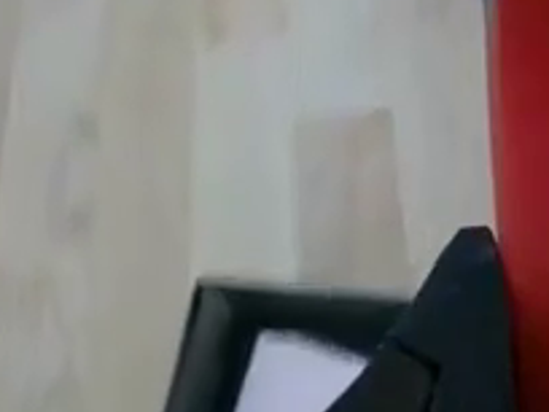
<question>distance camera the red-handled scissors at [526, 22]</question>
<answer>2.9 inches</answer>
<question>Find which of point [1, 6] and point [399, 381] lies farther from the camera.</question>
<answer>Point [1, 6]</answer>
<question>Report the depth value at point [232, 82].</question>
<answer>16.5 inches</answer>
<question>At what distance from the camera does point [286, 119] appear?</question>
<answer>15.9 inches</answer>
<question>From where this photo was taken, how far away is point [302, 381]?</question>
<answer>13.3 inches</answer>
<question>How far away does point [450, 211] sit from the point where this was shot?</question>
<answer>14.3 inches</answer>
<question>Point [1, 6] from the red-handled scissors at [526, 22], distance?</question>
<answer>17.2 inches</answer>
